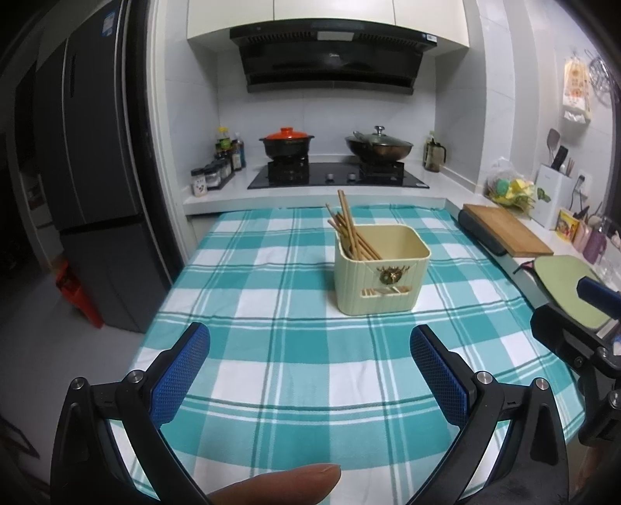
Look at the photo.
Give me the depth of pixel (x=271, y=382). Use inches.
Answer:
12.7 in.
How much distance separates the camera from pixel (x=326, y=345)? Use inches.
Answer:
14.9 in.
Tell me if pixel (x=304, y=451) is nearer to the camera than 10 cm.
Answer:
Nope.
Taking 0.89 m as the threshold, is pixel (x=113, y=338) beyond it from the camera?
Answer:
Yep.
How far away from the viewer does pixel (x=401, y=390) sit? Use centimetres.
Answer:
29.8 cm.
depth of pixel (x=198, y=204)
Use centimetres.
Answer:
82.7 cm.
